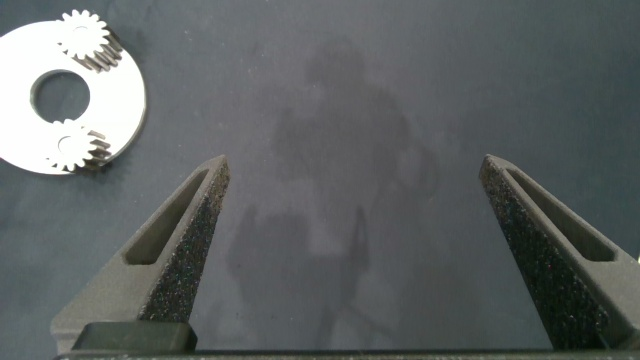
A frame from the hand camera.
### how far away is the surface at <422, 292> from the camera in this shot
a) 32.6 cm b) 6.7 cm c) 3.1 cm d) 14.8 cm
a) 32.6 cm

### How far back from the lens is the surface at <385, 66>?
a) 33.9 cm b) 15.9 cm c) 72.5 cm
a) 33.9 cm

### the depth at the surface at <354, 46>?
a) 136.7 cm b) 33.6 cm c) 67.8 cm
b) 33.6 cm

